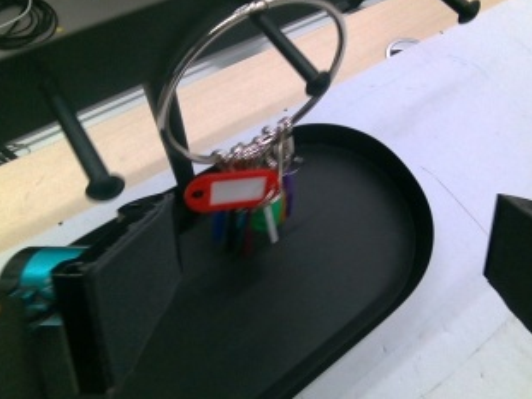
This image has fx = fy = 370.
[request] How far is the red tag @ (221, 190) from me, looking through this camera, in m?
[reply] Close to 0.180m.
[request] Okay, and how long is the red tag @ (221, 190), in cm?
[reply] 4.7cm.
